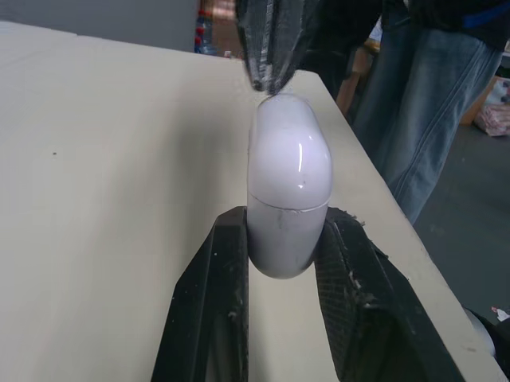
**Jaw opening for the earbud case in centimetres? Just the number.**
1.9

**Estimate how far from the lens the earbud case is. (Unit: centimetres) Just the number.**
6.7

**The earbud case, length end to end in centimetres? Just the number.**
4.9

